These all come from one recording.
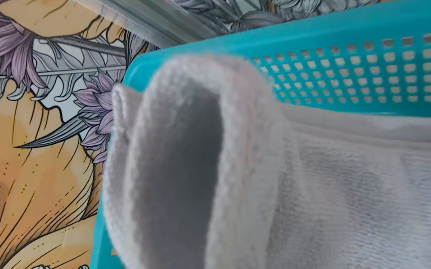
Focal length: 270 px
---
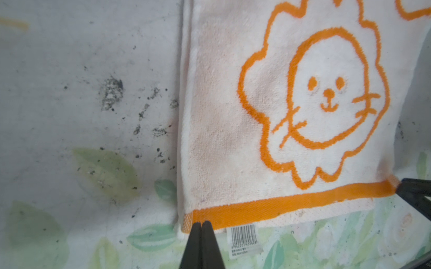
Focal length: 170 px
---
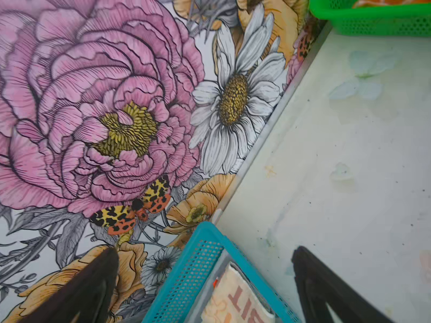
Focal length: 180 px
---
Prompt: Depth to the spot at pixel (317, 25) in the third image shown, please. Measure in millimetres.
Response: 456

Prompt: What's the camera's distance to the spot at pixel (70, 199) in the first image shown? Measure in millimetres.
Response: 302

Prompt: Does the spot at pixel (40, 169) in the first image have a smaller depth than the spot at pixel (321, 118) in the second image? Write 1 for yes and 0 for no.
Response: 0

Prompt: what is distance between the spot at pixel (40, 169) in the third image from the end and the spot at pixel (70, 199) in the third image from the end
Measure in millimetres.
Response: 45

